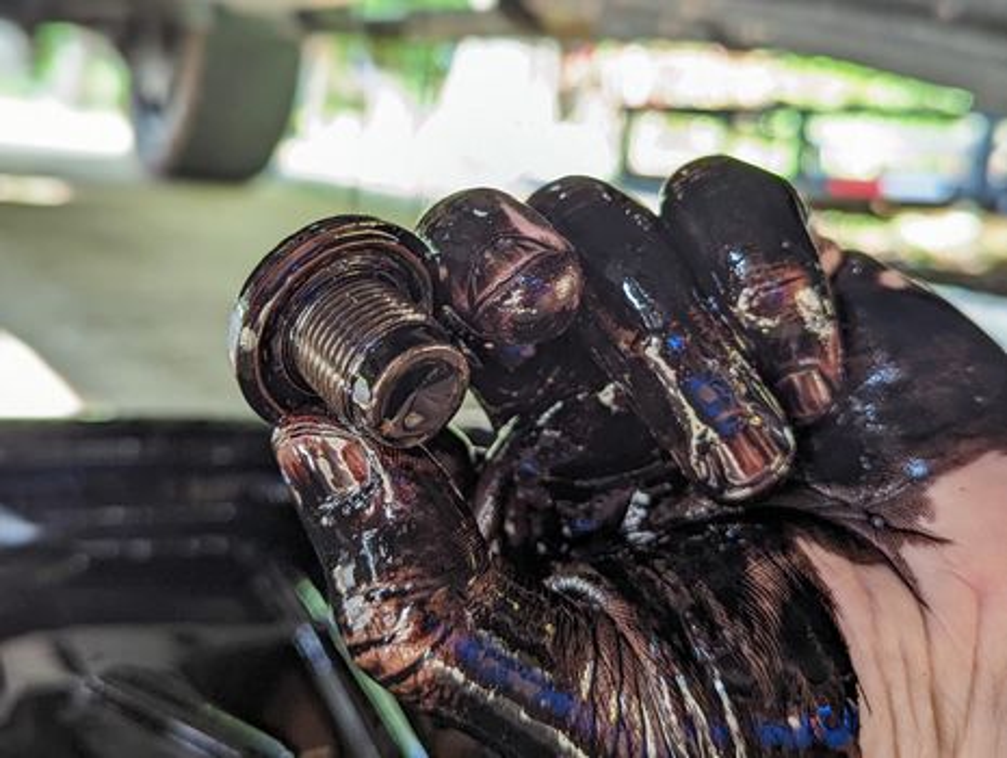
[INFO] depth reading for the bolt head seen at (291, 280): 19.8 cm
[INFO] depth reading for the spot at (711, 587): 22.0 cm
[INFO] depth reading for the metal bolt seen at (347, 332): 19.0 cm
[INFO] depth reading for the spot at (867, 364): 23.4 cm
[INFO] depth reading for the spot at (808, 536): 23.3 cm
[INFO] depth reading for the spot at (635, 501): 23.8 cm
